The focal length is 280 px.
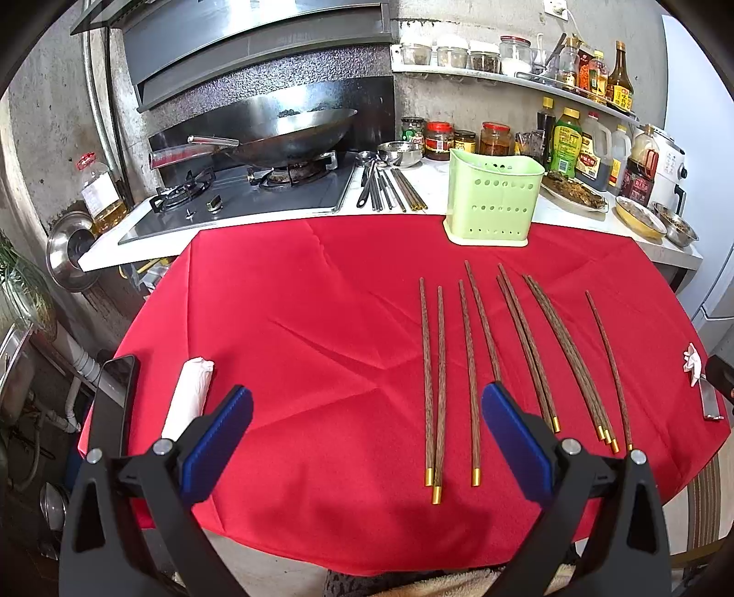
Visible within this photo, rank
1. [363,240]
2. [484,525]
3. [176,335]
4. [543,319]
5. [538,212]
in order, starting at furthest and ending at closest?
[538,212] → [363,240] → [176,335] → [543,319] → [484,525]

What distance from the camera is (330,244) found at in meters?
0.44

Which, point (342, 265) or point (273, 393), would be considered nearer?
point (273, 393)

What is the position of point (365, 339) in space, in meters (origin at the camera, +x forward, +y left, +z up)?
(0.308, 0.001, -0.032)

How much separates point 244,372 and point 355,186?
0.49 meters

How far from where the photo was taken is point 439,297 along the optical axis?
34.0cm

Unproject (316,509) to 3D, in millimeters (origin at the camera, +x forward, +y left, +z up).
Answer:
(189, 41, -165)

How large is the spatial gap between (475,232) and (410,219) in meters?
0.12

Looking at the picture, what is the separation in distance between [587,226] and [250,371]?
691mm

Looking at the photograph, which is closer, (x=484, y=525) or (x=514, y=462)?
(x=514, y=462)

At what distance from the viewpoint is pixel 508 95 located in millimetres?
588

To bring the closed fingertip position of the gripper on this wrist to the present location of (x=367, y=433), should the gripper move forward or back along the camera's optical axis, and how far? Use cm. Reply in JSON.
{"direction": "forward", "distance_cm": 10.5}

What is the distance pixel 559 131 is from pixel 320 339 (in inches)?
36.36

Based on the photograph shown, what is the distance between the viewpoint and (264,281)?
15.35 inches

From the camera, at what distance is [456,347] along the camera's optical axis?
29.0cm

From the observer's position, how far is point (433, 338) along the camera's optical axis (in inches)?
11.88

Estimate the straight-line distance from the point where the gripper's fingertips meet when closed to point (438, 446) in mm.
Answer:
136

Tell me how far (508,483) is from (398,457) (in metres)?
0.10

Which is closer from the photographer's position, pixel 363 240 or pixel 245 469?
pixel 245 469

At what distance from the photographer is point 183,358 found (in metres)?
0.30

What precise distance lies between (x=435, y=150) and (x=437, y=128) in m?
0.07

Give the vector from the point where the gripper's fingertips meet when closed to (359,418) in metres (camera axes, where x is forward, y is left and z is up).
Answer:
(0.116, 0.006, -0.065)

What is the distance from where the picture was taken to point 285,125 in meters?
0.69

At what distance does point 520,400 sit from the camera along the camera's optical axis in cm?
23.9

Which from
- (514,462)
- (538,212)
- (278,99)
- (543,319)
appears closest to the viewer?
(514,462)

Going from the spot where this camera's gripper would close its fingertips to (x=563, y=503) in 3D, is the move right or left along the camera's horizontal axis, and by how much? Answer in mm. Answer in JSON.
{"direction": "right", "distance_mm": 47}

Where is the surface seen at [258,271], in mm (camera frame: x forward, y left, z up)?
(408, 165, 59)
